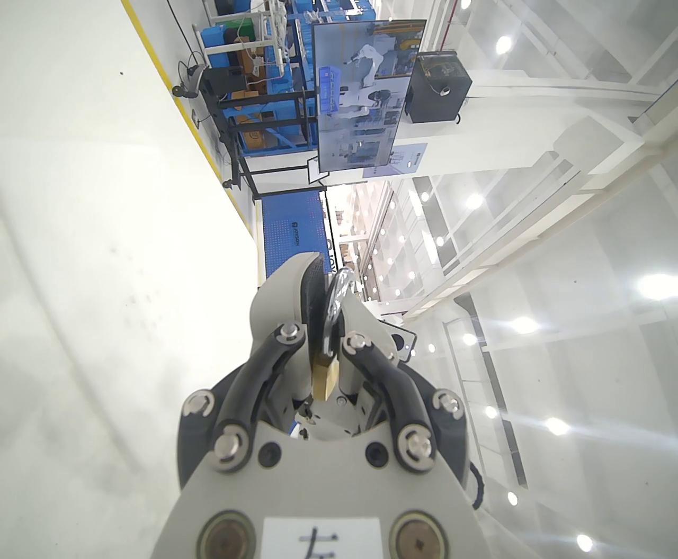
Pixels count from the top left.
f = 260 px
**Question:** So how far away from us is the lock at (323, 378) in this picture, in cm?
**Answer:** 11.5 centimetres

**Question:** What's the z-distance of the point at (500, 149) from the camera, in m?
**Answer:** 3.309 metres

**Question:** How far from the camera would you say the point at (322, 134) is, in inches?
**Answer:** 95.4 inches

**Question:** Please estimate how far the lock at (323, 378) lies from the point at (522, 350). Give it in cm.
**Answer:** 496.6 centimetres

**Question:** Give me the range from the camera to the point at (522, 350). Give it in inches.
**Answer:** 152.8 inches

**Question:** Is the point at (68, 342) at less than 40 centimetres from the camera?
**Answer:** yes

